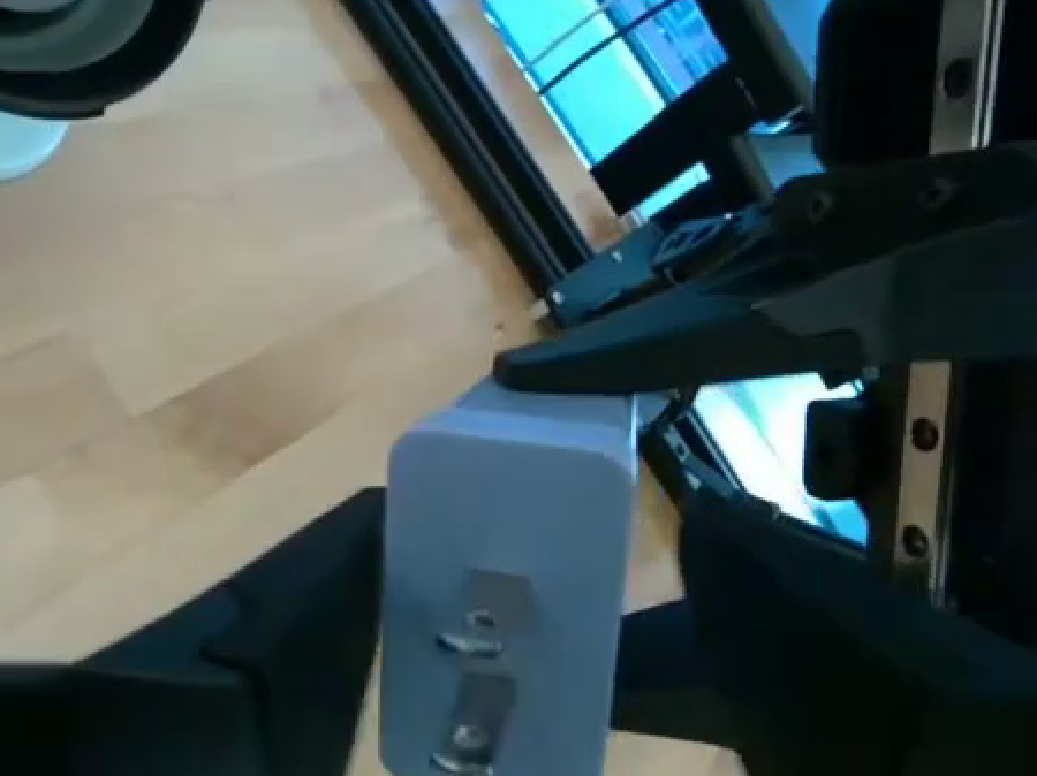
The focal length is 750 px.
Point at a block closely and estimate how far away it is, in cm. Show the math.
Location: (413, 572)
Endpoints: (382, 579), (623, 601)
Apparent size = √((623 − 382)² + (601 − 579)²) = 242 px
Actual size ≈ 2.7 cm
Depth = focal length × actual size / apparent size = 750 × 2.7 / 242 = 8.4 cm
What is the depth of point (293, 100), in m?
0.478
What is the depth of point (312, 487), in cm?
37.7
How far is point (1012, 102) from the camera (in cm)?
12.3
